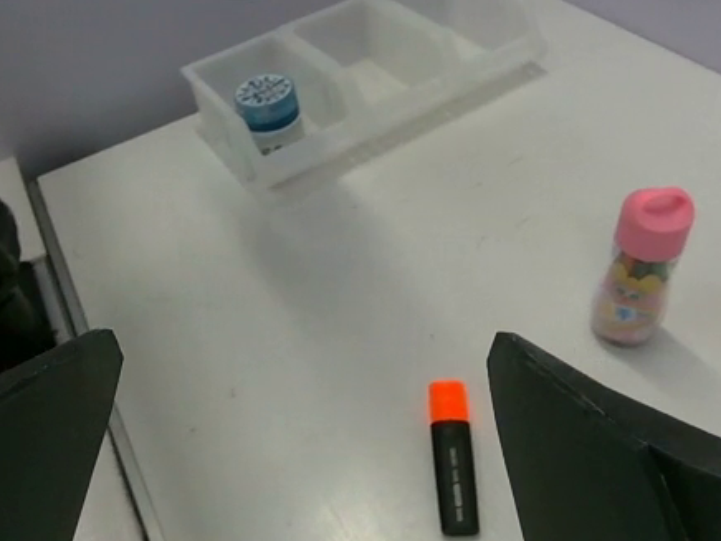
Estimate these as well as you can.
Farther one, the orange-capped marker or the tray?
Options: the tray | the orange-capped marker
the tray
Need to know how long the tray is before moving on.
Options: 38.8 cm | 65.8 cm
38.8 cm
